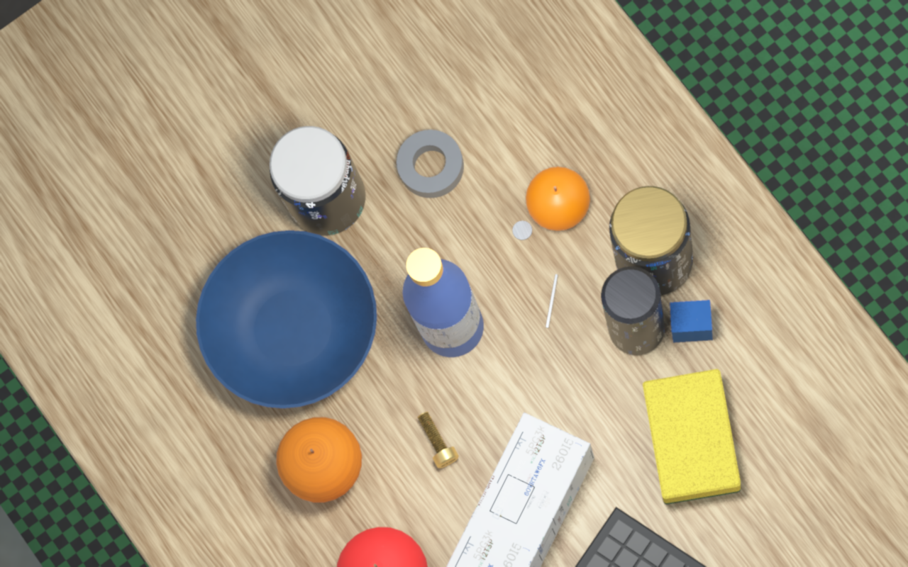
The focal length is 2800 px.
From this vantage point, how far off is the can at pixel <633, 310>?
2.49 m
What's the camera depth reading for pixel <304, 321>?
2.65 m
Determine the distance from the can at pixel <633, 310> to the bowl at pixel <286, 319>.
0.36 m
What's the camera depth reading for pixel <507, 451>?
2.54 m
